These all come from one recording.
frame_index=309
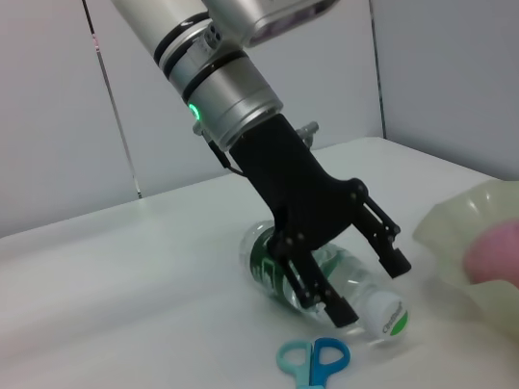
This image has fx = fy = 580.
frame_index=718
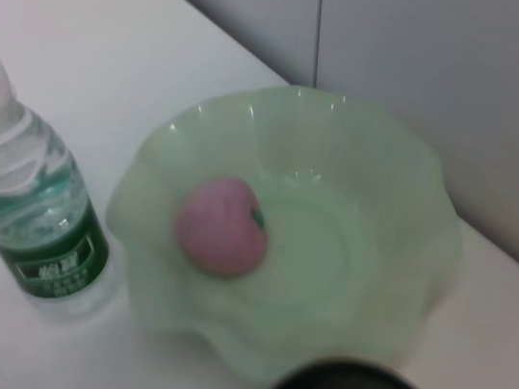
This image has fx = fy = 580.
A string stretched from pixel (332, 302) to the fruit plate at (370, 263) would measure 3.9 cm.
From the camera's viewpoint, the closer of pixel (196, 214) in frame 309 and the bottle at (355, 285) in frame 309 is the bottle at (355, 285) in frame 309.
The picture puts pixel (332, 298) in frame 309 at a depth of 36.7 cm.
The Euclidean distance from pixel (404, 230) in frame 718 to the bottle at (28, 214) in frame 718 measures 23.2 cm.
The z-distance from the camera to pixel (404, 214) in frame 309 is 64.0 cm.
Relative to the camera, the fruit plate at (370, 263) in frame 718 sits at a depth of 39.9 cm.
